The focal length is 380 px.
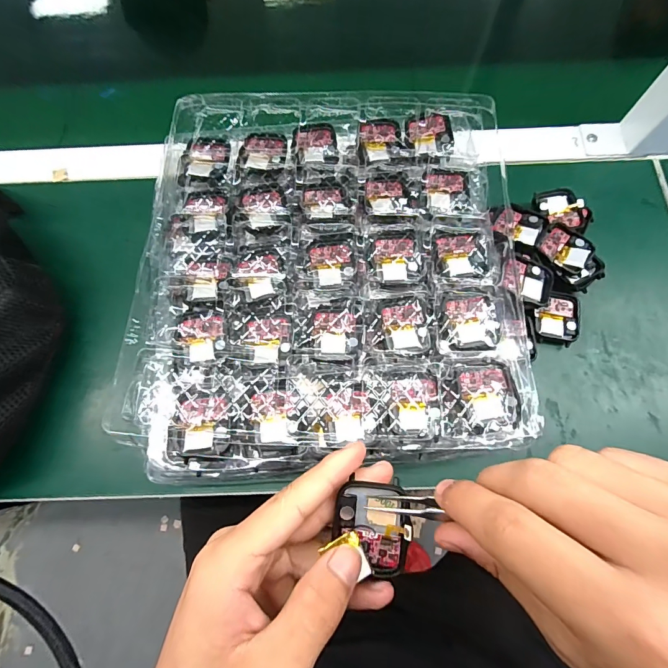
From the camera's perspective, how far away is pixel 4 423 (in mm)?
287

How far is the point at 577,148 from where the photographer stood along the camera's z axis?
1.239 ft

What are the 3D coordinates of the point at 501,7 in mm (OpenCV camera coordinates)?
(289, -561, 651)

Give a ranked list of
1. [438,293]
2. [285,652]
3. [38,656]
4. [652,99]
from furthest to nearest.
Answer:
[38,656], [652,99], [438,293], [285,652]

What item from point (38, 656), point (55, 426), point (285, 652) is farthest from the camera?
point (38, 656)

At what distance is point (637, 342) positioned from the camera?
32.3cm

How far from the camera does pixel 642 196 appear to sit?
35.8 centimetres

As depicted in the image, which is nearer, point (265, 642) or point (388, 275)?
point (265, 642)

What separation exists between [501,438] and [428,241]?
148 mm

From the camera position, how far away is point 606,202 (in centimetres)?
35.7

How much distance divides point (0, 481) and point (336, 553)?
0.939ft

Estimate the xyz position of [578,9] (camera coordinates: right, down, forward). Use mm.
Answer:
(684, -910, 1060)

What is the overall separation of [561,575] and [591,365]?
9.95 inches

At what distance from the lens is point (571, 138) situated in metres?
0.380

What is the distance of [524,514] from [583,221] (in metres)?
0.305

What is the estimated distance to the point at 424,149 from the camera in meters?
0.309

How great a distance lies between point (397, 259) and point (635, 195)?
258 millimetres

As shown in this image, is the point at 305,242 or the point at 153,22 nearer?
the point at 305,242

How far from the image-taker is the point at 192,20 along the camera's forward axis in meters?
0.906

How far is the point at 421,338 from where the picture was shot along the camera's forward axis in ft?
0.886

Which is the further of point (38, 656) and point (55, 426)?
point (38, 656)

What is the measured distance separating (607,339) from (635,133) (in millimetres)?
206

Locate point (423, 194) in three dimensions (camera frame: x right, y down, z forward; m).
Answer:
(0.071, -0.111, 0.301)
